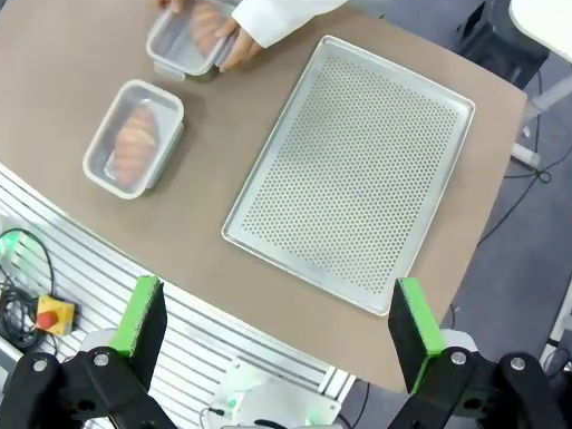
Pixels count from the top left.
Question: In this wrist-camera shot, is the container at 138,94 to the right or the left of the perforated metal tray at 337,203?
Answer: left

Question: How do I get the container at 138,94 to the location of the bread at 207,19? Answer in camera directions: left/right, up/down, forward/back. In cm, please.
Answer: right: 11.9 cm, then up: 14.7 cm, then forward: 2.7 cm

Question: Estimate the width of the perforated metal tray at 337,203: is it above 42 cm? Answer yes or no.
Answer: no

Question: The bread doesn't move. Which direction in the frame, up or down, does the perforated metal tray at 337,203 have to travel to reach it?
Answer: up

